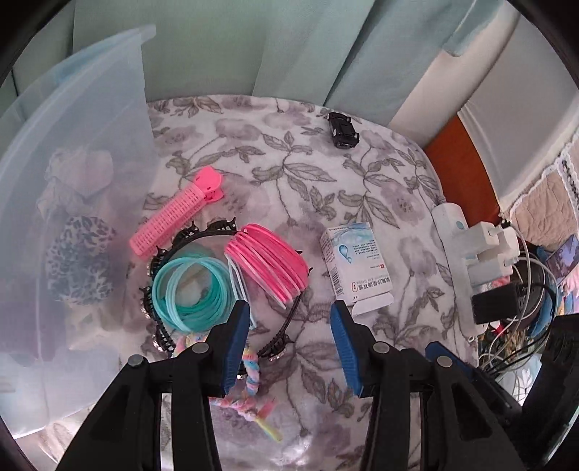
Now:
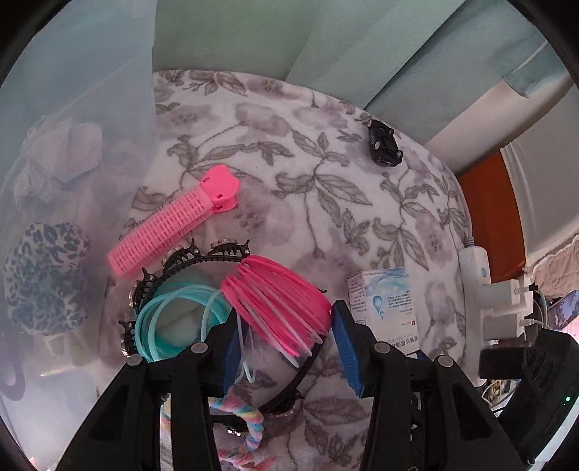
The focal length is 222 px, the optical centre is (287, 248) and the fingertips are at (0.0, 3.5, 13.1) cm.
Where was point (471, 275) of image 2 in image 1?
[446, 228]
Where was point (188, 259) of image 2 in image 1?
[190, 236]
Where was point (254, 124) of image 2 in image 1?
[231, 135]
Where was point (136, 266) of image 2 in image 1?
[151, 245]
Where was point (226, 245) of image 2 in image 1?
[218, 223]
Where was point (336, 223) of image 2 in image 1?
[304, 198]
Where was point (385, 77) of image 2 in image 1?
[333, 74]
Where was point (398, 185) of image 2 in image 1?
[361, 162]
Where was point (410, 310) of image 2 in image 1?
[377, 255]
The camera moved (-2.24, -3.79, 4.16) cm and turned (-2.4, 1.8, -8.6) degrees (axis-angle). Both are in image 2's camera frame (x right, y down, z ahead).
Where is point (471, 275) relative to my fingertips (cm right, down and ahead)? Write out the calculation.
In image 1: (446, 228)
Lens distortion: too large to triangulate
Depth ~ 20.3 cm
Right of the camera ~ 22.9 cm
Down from the camera ~ 3.3 cm
From the fingertips = (right, down, depth) - fingertips = (22.9, 3.3, 20.3) - (0.0, 3.5, 13.1) = (22.9, -0.2, 7.2) cm
Would the fingertips close on that exact spot? no
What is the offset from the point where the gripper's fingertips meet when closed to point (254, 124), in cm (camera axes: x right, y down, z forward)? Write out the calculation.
In image 1: (231, 135)
Lens distortion: too large to triangulate
Depth ~ 19.8 cm
Right of the camera ~ -3.3 cm
Down from the camera ~ -12.5 cm
From the fingertips = (right, down, depth) - fingertips = (-3.3, -12.5, 19.8) - (0.0, 3.5, 13.1) = (-3.3, -16.0, 6.7) cm
Would the fingertips close on that exact spot? no
